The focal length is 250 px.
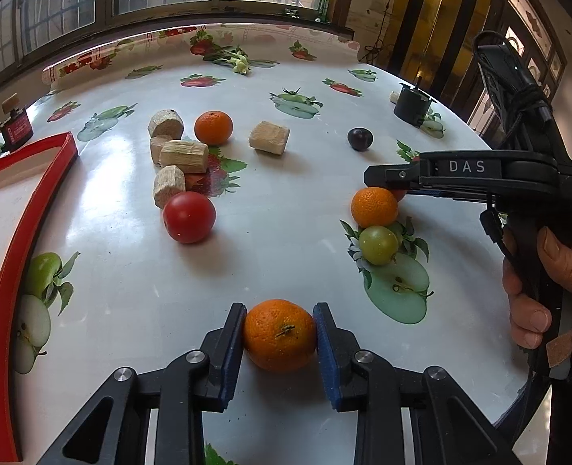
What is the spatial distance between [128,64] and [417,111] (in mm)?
637

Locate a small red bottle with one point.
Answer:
[16, 125]

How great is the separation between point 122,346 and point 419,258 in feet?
0.697

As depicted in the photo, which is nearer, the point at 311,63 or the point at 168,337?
the point at 168,337

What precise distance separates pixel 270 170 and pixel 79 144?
237mm

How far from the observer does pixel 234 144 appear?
227 millimetres

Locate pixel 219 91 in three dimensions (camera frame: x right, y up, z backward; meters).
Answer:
(-0.096, 0.210, -0.314)

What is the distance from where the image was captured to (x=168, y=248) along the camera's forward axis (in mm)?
145

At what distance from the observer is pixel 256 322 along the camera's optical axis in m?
0.101

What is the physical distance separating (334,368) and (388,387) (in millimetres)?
20

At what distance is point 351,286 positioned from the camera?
0.492 ft

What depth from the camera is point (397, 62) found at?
1127mm

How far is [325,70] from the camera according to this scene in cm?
49.7

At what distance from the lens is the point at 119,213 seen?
0.155 meters

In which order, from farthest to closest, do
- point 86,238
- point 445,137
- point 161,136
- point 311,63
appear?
point 311,63 → point 445,137 → point 161,136 → point 86,238

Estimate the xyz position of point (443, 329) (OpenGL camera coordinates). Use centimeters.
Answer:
(11.2, -6.6, -14.0)

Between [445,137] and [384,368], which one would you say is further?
[445,137]

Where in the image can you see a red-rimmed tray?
(6, 248)

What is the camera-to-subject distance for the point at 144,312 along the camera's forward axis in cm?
11.7

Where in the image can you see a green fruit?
[378,244]

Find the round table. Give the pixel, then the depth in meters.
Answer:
(291,207), 0.184 meters

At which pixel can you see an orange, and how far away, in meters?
(279, 334), 0.095 meters
